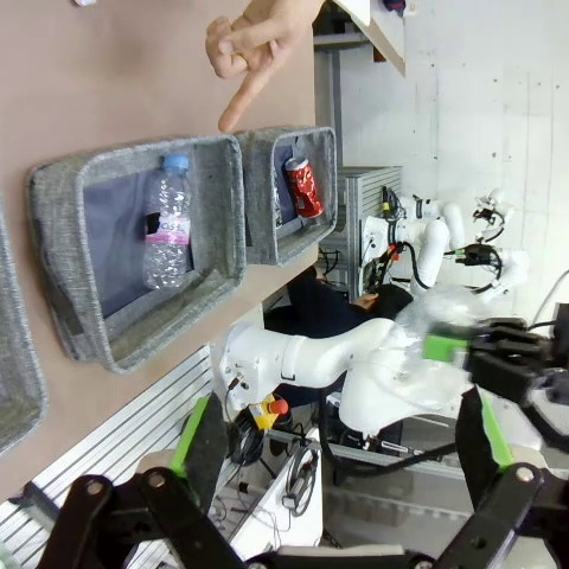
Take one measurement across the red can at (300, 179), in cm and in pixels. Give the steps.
Real size ~ 13.2 cm
Endpoints: (294, 158), (312, 217)
Size in pixels = sqrt((312 - 294)**2 + (217 - 158)**2) = 62 px
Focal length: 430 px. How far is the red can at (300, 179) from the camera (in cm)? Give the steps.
Distance = focal length * real size / size in pixels = 430 * 13.2 / 62 = 91.5 cm
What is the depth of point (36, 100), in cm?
33.3
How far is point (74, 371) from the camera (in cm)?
43.1
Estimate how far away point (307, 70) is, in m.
0.904
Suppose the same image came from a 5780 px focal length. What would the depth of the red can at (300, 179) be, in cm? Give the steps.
Distance = focal length * real size / size in pixels = 5780 * 13.2 / 62 = 1230.6 cm
